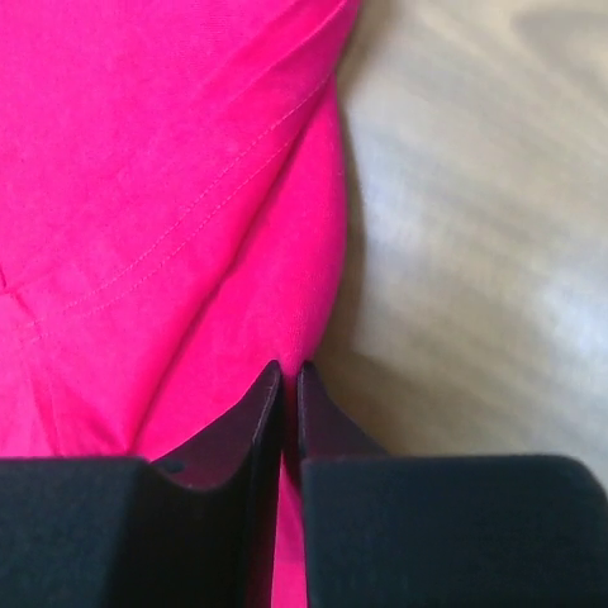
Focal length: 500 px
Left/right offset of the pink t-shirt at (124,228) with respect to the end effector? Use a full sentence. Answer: Measured left/right from the fingertips, the pink t-shirt at (124,228) sits 6.0 cm left.
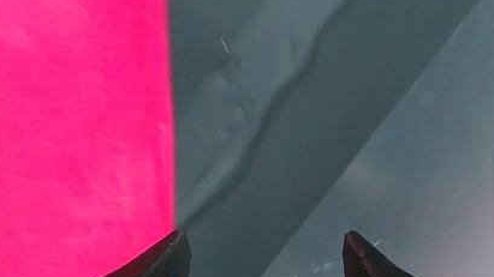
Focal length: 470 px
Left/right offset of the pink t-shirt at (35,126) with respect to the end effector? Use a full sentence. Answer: Measured left/right from the fingertips, the pink t-shirt at (35,126) sits 7.7 cm left.
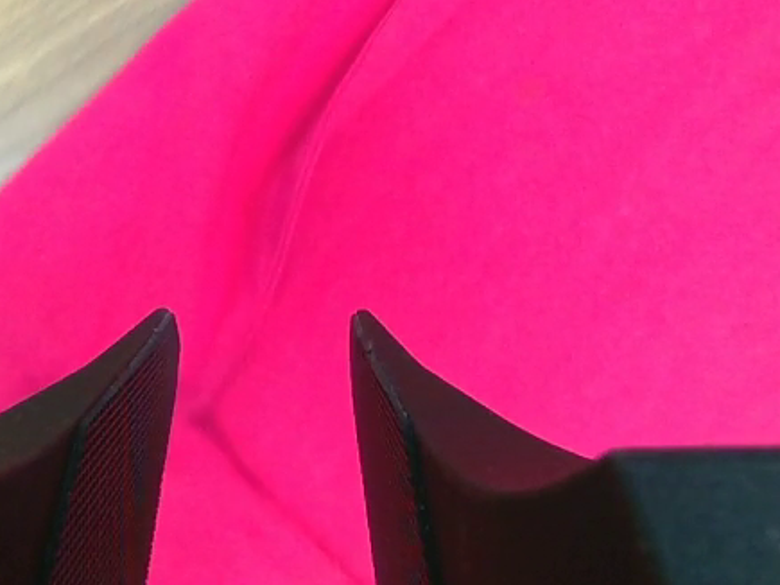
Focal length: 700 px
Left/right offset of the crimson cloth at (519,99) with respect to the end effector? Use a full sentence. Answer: Measured left/right from the fingertips, the crimson cloth at (519,99) sits 8.7 cm right.
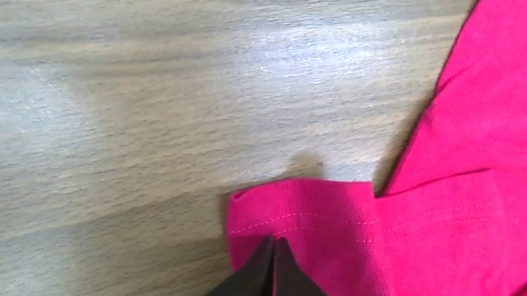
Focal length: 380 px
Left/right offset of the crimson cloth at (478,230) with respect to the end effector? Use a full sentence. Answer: Measured left/right from the fingertips, the crimson cloth at (478,230) sits 9.8 cm right.
